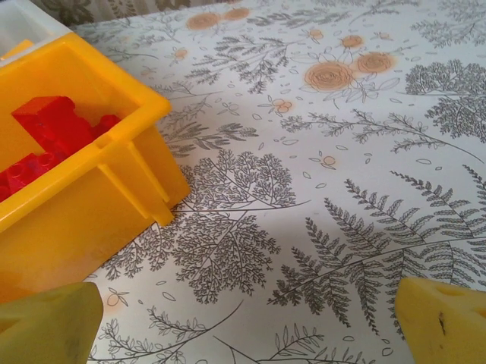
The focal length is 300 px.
Question: Would the orange-yellow bin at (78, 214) remain out ahead of the end effector after it moves 3 centimeters forward? (yes/no)
Answer: Yes

Question: Tell me the sideways offset of the orange-yellow bin relative to the end effector. Reply in plain English.
Answer: The side offset from the fingertips to the orange-yellow bin works out to 8.0 centimeters to the left.

